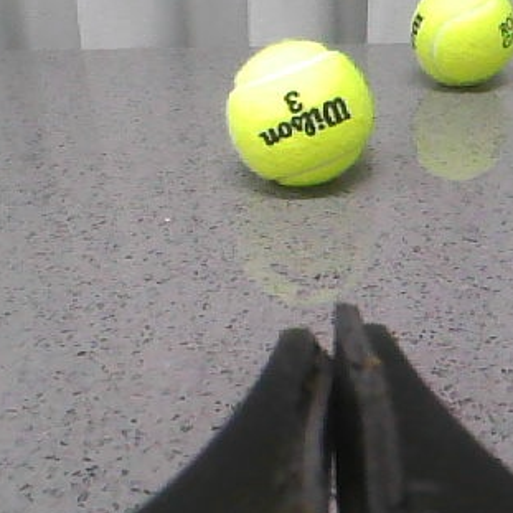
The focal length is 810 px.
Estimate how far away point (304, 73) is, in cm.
37.0
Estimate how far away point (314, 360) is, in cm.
10.9
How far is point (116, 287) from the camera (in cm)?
31.7
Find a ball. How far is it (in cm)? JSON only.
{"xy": [301, 108], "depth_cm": 36.6}
